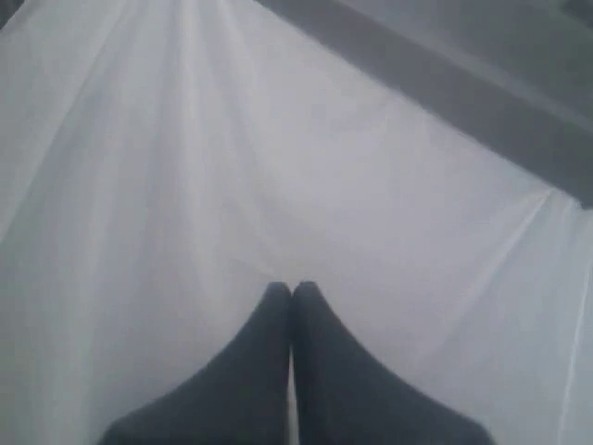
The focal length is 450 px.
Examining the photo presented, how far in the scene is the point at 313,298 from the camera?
0.104 meters

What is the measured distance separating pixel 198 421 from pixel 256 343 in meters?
0.028

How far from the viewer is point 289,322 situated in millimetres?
96

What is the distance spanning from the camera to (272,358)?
79mm

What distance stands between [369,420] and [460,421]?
0.037 ft

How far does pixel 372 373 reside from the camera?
2.89 inches

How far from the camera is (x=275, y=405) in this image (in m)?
0.063

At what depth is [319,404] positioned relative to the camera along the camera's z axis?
0.064m

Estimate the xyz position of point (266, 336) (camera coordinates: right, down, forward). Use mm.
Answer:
(-5, 25, 87)

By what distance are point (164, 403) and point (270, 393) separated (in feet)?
0.048

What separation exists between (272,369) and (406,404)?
2.3cm

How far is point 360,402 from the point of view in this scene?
0.206 ft

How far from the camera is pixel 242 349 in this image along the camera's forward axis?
8.1 cm

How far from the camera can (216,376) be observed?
2.79 inches

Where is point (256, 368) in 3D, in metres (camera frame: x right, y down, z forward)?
(-0.006, 0.027, 0.074)

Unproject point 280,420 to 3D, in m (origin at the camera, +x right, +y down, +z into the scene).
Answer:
(-0.002, 0.027, 0.057)

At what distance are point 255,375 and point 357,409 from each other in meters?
0.018
